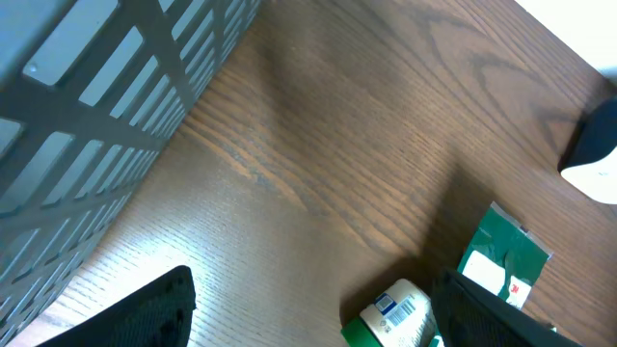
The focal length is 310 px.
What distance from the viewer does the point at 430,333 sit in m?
0.268

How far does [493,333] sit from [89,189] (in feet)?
0.512

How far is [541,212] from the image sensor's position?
0.385 metres

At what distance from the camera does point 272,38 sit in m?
0.312

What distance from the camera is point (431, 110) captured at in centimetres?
35.2

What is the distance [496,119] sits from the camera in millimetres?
372

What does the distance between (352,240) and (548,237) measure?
0.259 m

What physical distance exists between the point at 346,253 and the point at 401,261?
64 mm

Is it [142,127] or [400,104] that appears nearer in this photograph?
[142,127]

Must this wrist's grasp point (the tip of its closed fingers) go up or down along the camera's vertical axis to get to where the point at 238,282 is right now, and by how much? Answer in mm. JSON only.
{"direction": "down", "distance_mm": 71}

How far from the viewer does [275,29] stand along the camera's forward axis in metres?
0.313

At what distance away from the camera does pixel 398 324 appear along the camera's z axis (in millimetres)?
273

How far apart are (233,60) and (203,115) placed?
0.061m

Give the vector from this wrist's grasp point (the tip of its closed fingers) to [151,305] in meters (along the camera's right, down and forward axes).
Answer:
(-0.037, -0.002, -0.021)

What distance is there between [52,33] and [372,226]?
307 millimetres

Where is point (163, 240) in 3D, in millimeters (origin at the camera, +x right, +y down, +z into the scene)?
(-135, 61, 285)

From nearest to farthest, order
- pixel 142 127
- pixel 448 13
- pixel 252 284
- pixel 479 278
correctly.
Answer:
1. pixel 142 127
2. pixel 479 278
3. pixel 252 284
4. pixel 448 13

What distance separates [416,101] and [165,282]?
328 mm

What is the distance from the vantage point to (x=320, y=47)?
0.323m

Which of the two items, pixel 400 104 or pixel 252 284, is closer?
pixel 252 284

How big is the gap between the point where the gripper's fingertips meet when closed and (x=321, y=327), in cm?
25.5

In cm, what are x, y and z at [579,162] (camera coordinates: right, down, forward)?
(31.7, -1.4, 36.5)

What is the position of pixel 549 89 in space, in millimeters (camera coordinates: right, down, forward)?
(303, -108, 393)

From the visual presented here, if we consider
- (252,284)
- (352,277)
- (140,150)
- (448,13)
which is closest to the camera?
(140,150)

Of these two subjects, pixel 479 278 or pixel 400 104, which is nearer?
pixel 479 278

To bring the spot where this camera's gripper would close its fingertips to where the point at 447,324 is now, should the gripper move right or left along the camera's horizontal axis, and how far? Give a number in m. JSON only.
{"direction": "right", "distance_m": 0.039}

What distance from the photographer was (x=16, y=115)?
0.214ft
